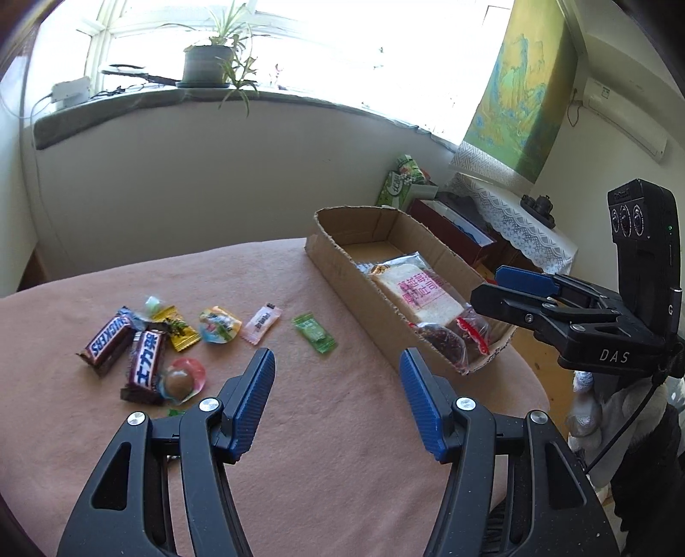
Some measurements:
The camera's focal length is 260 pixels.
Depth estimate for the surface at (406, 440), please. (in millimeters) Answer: 197 mm
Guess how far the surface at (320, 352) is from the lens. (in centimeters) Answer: 24.8 cm
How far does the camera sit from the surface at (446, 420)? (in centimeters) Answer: 6.9 cm
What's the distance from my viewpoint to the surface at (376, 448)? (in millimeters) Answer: 187 mm
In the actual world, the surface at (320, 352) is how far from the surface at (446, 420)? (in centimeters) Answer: 18.8 cm
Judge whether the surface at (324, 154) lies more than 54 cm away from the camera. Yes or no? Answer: Yes
